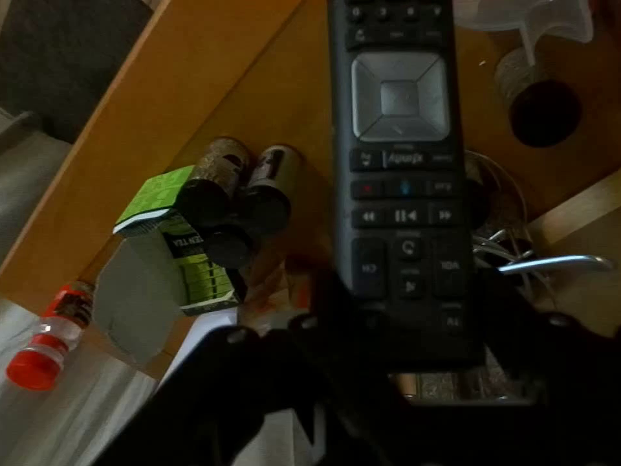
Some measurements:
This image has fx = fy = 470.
**Question:** Which would the camera see as farther away: the spot at (73, 101) or the remote control at (402, 182)?
**Answer:** The spot at (73, 101)

**Question:** Which would the camera see as farther away: the spot at (586, 20) or the spot at (5, 74)?
**Answer:** The spot at (5, 74)

**Question:** Which would the camera see as farther away: the spot at (303, 64) or the spot at (33, 178)?
**Answer:** The spot at (33, 178)

**Question:** Which would the camera see as farther away: the spot at (242, 338) or the spot at (477, 39)?
**Answer:** The spot at (477, 39)

